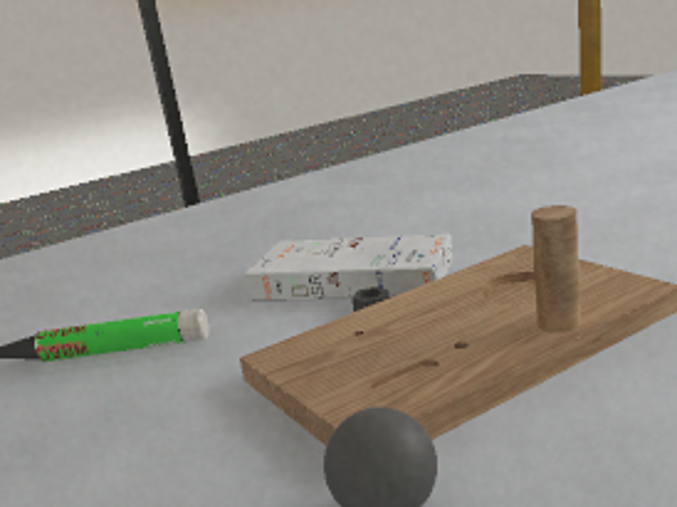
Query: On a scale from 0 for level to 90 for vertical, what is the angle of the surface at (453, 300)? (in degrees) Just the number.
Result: 0
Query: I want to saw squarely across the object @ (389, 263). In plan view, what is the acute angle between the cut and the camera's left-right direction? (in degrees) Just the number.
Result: 70
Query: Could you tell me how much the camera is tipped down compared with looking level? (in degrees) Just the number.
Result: 19
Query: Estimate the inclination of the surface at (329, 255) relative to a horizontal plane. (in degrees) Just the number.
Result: 0
